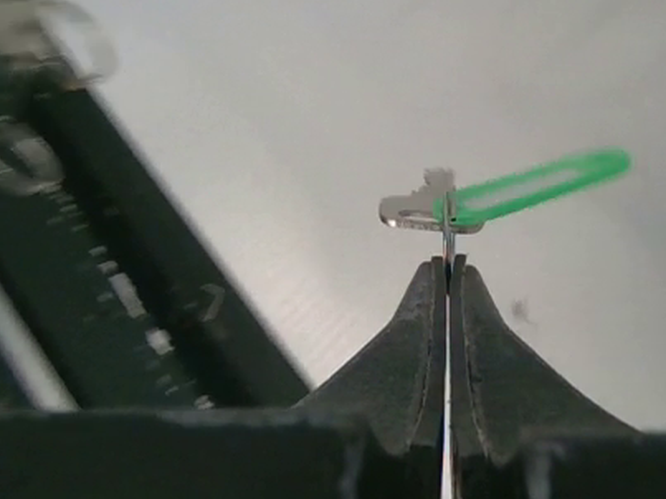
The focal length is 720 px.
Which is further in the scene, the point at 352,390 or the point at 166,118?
the point at 166,118

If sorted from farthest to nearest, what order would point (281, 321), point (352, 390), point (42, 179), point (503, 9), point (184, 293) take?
point (42, 179)
point (184, 293)
point (281, 321)
point (503, 9)
point (352, 390)

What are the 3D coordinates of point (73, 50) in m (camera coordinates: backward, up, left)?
(-0.320, 0.085, 0.109)

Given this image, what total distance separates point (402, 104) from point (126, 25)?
5.03 inches

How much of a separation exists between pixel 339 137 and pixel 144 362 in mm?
115

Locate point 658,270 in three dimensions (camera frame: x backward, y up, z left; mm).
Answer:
(-224, -7, -108)

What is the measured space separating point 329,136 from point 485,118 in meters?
0.060

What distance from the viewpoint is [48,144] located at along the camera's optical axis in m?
0.325

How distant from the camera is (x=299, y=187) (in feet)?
0.903

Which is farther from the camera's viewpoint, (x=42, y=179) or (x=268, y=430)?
(x=42, y=179)

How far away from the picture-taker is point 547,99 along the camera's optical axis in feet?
0.789

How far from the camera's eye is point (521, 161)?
24.3cm

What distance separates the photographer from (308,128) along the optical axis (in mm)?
275

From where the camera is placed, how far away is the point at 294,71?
0.279 m

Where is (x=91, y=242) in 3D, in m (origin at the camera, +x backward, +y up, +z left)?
(-0.307, 0.004, 0.095)

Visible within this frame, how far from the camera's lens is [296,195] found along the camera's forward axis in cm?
27.6

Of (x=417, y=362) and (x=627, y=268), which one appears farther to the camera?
(x=627, y=268)

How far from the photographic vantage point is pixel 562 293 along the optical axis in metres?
0.236

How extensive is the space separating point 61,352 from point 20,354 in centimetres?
1.9

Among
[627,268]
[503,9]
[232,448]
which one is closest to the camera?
[232,448]

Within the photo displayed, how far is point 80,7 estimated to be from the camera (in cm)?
32.0

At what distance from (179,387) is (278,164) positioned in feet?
0.303

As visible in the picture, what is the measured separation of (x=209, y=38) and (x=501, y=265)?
0.492 feet
